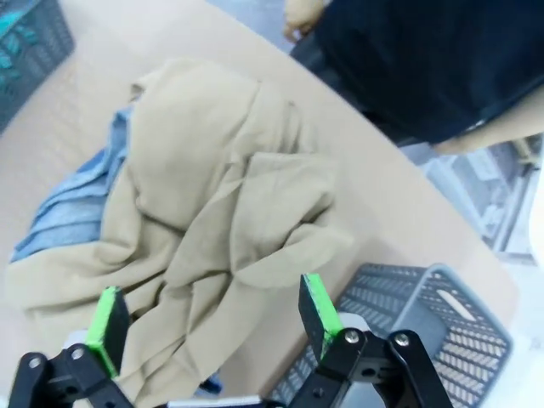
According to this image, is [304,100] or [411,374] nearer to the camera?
[411,374]

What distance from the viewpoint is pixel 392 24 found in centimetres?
32.7

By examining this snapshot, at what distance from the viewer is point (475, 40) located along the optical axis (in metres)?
0.261

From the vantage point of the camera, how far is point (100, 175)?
0.746 feet

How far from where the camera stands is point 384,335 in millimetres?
236

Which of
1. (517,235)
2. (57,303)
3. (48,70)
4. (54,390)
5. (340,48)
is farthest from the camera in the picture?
(517,235)

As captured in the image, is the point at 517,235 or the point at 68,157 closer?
the point at 68,157

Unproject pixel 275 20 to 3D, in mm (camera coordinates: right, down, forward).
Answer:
(21, -908, 1289)

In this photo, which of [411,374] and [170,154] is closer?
[411,374]

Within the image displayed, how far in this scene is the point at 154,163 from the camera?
19.4 cm

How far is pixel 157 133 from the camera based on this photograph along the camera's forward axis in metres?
0.190

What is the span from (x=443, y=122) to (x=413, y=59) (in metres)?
0.116

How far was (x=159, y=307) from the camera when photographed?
0.202 meters

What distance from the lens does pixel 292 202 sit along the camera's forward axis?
209 mm

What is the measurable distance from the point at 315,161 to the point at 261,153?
0.038 m

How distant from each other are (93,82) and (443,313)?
53.2 centimetres

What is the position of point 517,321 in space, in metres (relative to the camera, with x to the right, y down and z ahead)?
(1.287, 0.583, 1.170)

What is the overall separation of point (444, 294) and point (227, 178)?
0.273 meters

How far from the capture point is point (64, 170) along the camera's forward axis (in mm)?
290

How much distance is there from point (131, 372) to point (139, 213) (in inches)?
4.65

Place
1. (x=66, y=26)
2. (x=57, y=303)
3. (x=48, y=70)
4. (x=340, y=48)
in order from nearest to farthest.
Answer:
1. (x=57, y=303)
2. (x=66, y=26)
3. (x=48, y=70)
4. (x=340, y=48)

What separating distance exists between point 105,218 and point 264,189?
0.120 m

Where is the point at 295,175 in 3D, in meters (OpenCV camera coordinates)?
(0.016, -0.024, 0.209)
